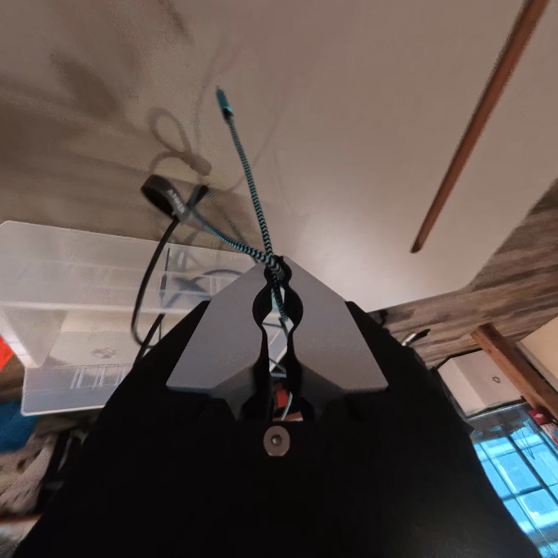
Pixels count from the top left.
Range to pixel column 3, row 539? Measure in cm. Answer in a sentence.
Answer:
The camera sees pixel column 3, row 539 at a depth of 178.2 cm.
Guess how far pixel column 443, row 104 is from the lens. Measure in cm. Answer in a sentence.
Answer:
Along the camera's viewing axis, pixel column 443, row 104 is 21.3 cm out.
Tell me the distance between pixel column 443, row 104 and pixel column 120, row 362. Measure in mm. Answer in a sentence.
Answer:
The real-world distance between pixel column 443, row 104 and pixel column 120, row 362 is approximately 482 mm.
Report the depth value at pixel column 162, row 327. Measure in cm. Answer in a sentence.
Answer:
Pixel column 162, row 327 lies at roughly 33.7 cm from the camera.
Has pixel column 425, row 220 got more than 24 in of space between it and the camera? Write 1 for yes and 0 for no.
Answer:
0
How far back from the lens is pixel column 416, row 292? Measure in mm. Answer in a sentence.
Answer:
The depth of pixel column 416, row 292 is 464 mm.
